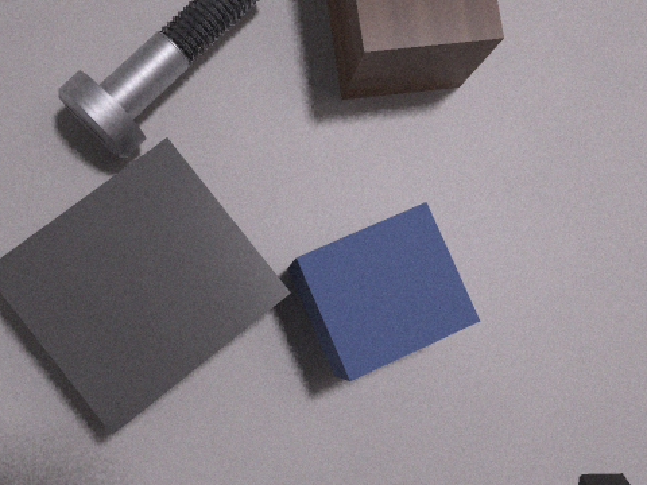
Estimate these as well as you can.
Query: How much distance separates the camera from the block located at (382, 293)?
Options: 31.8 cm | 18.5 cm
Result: 18.5 cm
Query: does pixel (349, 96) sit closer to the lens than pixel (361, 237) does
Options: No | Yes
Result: No
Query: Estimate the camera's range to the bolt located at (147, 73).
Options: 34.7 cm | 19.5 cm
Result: 19.5 cm
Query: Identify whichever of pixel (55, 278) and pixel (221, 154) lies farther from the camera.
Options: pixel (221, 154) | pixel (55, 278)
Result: pixel (221, 154)
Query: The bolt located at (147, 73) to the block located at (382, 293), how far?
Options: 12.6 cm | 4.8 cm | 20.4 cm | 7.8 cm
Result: 7.8 cm
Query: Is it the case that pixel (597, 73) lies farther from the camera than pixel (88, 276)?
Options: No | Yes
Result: Yes
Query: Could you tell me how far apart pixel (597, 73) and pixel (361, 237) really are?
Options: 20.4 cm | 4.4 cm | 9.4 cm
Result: 9.4 cm
